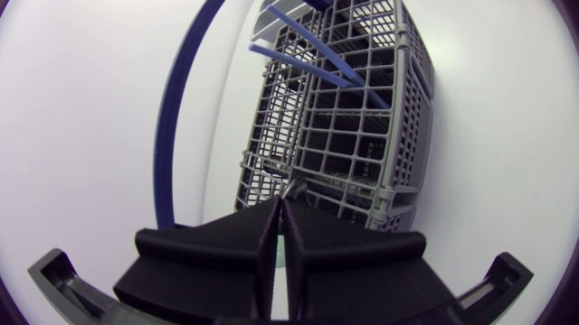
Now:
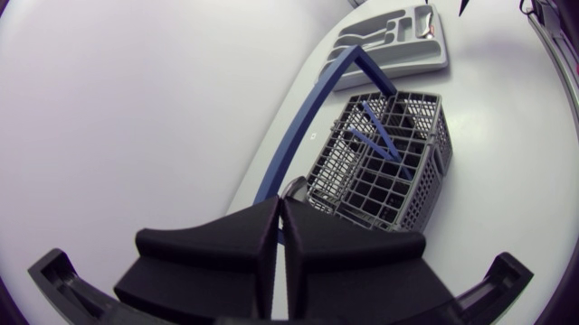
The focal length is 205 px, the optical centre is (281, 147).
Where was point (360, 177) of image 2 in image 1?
[310, 124]
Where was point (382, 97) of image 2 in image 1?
[316, 15]
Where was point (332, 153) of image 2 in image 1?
[273, 105]
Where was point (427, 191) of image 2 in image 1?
[417, 122]
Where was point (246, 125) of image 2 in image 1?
[196, 108]
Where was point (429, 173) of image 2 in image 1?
[413, 95]
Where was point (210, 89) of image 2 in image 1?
[148, 84]
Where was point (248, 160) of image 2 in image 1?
[208, 144]
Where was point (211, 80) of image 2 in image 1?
[146, 74]
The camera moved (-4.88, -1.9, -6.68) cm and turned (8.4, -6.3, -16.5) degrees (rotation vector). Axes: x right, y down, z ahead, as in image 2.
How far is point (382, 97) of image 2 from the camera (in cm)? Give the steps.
Same point in image 1: (316, 15)
Lens distortion: too large to triangulate
Estimated depth ~ 23.9 cm
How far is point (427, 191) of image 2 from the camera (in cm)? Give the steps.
Same point in image 1: (417, 122)
Lens distortion: too large to triangulate
Estimated depth ~ 18.7 cm
